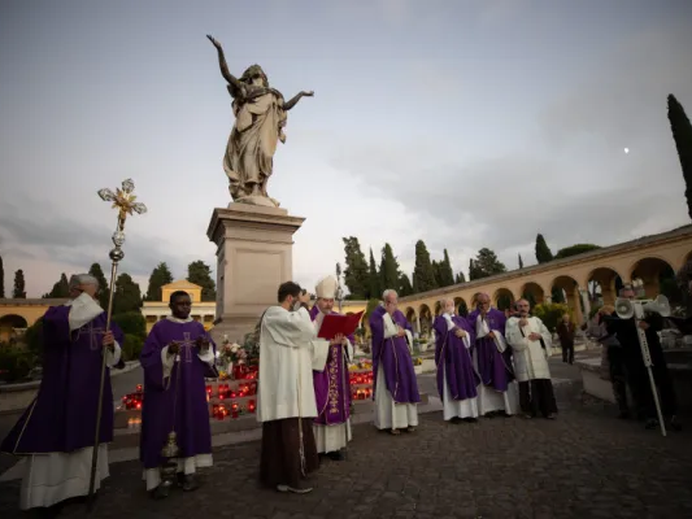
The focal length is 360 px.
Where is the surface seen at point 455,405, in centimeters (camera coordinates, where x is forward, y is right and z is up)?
(664, 200, -269)

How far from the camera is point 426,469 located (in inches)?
160

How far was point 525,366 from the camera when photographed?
678cm

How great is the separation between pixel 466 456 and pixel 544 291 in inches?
1281

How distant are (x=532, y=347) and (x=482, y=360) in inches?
37.9

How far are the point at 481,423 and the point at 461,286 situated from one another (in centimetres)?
3601

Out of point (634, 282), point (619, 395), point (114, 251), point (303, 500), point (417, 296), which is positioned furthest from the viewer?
point (417, 296)

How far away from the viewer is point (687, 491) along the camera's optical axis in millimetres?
3118

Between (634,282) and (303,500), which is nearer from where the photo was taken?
(303,500)

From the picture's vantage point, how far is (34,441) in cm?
349

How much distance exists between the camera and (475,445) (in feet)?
16.1

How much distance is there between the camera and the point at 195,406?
4.07 m

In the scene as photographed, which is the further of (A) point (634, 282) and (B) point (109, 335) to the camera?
(A) point (634, 282)

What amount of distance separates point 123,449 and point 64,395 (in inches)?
80.7

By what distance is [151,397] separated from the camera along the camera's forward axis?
13.0ft

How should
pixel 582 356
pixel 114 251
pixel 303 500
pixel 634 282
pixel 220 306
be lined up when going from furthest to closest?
1. pixel 634 282
2. pixel 582 356
3. pixel 220 306
4. pixel 114 251
5. pixel 303 500

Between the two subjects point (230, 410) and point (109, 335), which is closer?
point (109, 335)

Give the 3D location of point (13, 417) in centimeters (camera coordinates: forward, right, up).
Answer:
(977, -890, -423)

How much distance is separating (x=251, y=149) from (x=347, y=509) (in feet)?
27.2

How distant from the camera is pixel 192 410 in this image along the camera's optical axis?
4026 mm

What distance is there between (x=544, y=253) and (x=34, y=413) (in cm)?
5770

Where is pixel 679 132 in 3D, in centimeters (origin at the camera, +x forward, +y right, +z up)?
(3133, 2907, 1101)

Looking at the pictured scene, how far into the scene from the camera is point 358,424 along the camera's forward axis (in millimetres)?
6696
